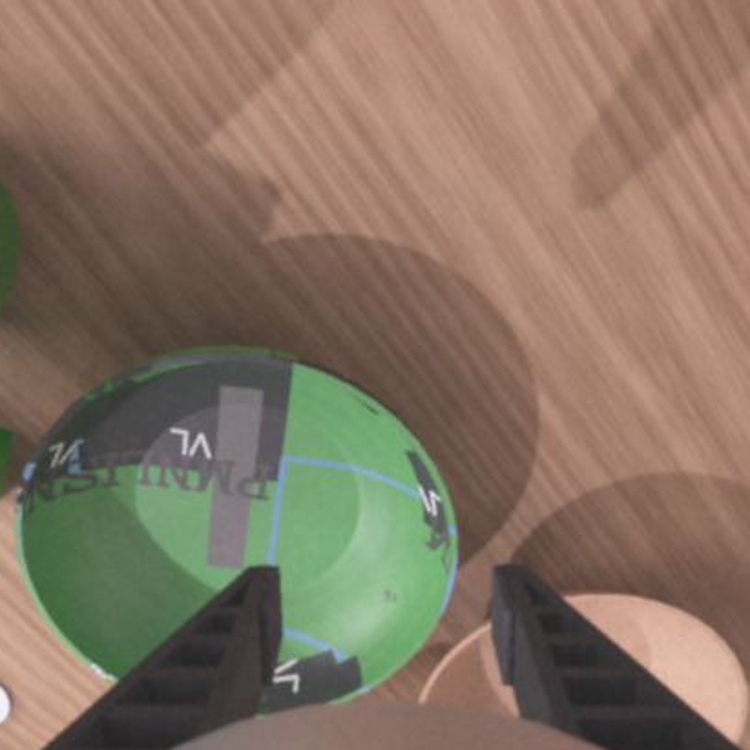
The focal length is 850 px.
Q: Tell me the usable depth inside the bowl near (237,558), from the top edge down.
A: roughly 29 millimeters
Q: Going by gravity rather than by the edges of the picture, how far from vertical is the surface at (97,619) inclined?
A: roughly 32°
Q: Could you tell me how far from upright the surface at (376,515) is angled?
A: roughly 63°
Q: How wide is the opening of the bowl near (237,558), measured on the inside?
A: roughly 121 millimeters
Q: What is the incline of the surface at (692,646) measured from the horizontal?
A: roughly 53°
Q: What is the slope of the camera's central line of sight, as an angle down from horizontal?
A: roughly 67°
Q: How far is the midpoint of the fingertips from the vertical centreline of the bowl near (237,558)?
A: roughly 52 millimeters
